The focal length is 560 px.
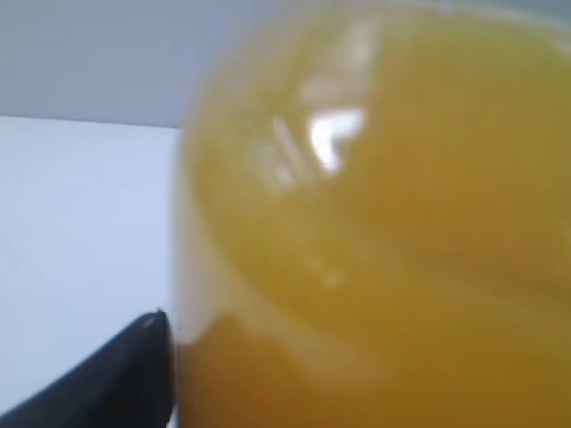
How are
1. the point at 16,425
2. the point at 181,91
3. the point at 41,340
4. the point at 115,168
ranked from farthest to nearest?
the point at 181,91 > the point at 115,168 > the point at 41,340 > the point at 16,425

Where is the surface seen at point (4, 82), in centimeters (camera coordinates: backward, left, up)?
(-28.8, 13.9, 6.6)

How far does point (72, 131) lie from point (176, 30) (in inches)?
2.76

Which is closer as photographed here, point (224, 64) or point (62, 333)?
point (62, 333)

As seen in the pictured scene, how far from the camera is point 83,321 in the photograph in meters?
0.187

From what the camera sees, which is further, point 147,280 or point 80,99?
point 80,99

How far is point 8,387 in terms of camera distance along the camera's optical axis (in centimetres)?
16.5

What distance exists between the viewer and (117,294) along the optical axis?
19.8cm

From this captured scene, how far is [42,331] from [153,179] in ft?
0.299

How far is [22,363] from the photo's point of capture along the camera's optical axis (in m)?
0.172

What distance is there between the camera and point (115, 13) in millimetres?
270

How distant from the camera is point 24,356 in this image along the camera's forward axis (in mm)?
174

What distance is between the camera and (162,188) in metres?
0.251

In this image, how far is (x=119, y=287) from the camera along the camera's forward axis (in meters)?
0.201

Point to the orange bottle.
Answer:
(436,265)

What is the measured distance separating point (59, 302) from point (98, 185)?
0.069 meters

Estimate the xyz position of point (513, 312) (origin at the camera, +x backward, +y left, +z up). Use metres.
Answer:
(-0.201, -0.082, -0.036)

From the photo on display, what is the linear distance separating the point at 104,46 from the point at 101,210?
93 millimetres
